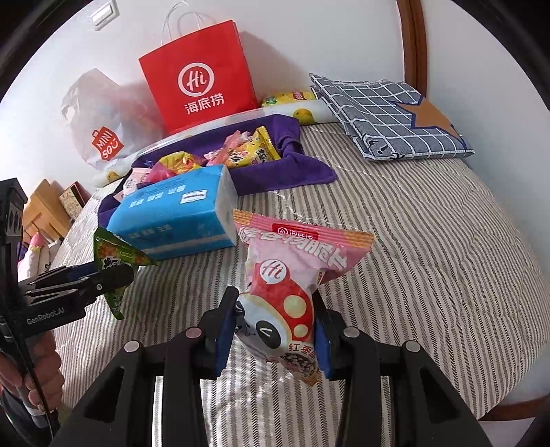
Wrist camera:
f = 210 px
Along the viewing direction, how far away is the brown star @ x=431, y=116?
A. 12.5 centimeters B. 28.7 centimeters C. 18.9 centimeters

B.

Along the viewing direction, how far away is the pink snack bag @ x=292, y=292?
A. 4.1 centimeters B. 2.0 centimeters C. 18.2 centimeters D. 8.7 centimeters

D.

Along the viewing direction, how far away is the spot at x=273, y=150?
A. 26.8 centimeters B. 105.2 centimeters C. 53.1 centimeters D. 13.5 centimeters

A.

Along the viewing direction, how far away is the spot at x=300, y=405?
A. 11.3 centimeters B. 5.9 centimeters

A.

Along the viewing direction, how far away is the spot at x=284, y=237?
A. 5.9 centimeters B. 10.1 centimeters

B.

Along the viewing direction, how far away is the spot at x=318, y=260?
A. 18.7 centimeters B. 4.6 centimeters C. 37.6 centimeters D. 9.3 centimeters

D.

